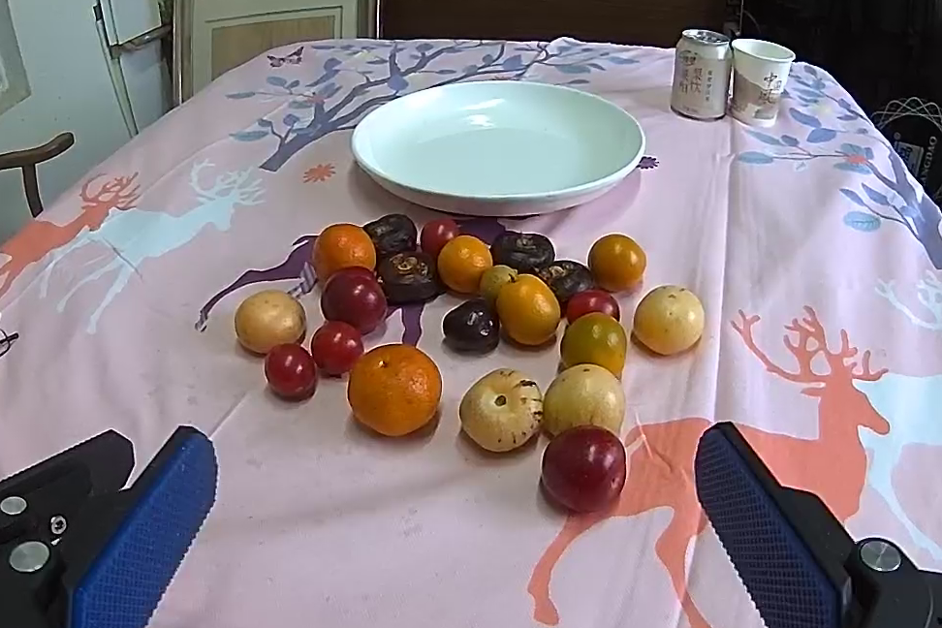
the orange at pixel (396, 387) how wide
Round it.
2 in.

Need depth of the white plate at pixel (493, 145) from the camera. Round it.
22 in.

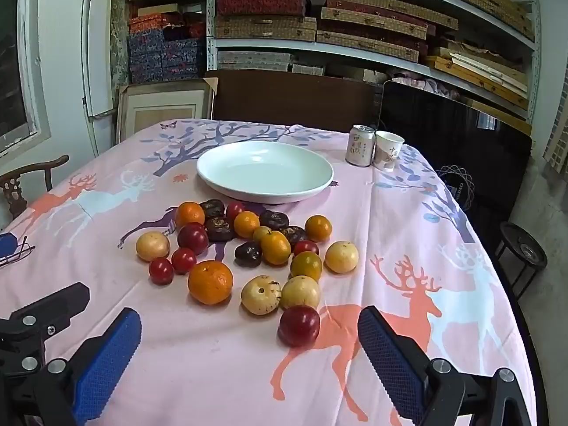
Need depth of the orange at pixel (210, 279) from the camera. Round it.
11 in.

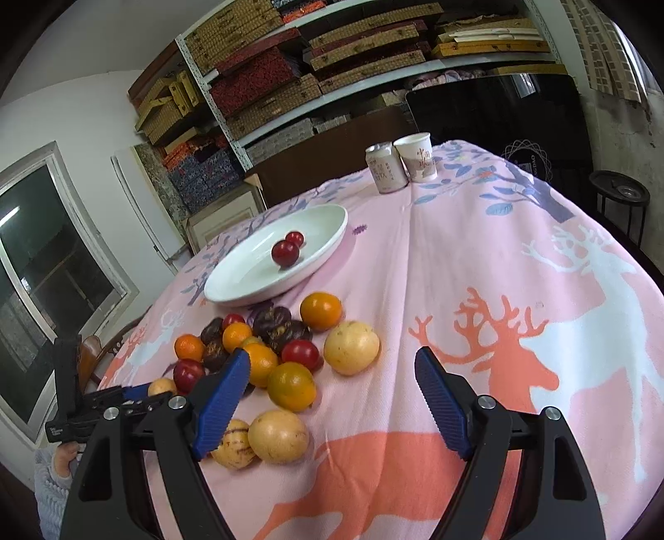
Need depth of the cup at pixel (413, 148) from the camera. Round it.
15 in.

